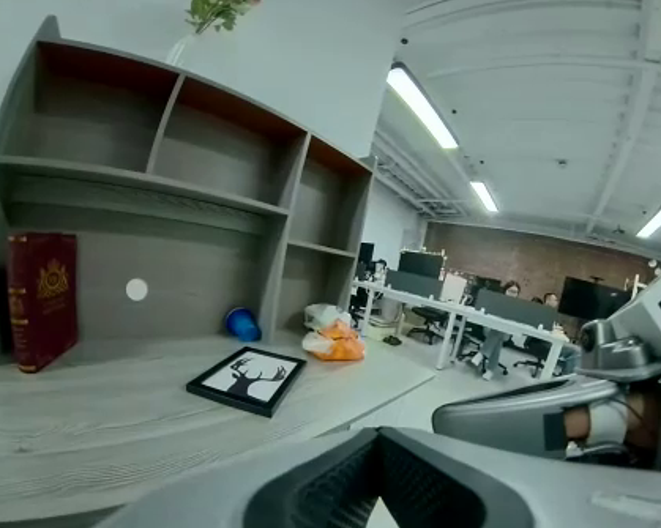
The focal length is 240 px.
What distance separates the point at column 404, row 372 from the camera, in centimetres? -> 53.5 centimetres
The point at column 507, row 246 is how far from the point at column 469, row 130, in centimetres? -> 295.7 centimetres
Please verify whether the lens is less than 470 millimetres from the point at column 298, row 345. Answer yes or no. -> no
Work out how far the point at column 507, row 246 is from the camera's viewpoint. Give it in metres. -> 4.224 metres
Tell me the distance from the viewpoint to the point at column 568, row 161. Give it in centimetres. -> 205.1 centimetres
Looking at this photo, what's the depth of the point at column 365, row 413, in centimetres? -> 35.1 centimetres
